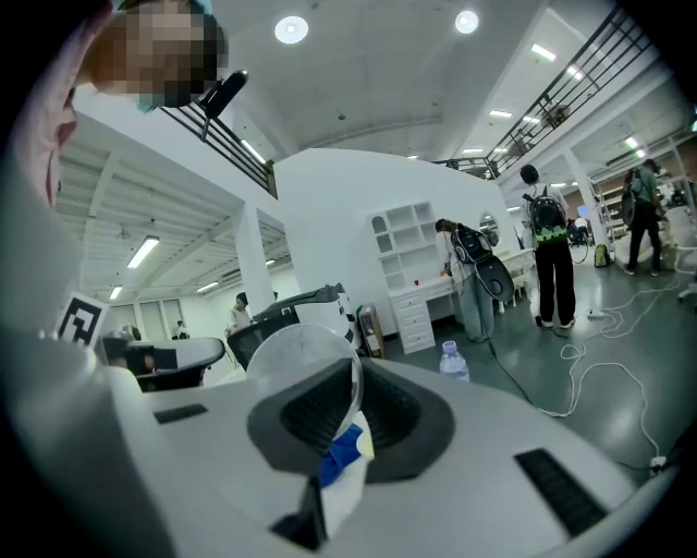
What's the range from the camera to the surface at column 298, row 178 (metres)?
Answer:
2.49 meters
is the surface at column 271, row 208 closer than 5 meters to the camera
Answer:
yes
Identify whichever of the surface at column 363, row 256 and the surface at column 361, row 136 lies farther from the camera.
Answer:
the surface at column 361, row 136
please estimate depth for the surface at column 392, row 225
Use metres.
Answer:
2.20 meters
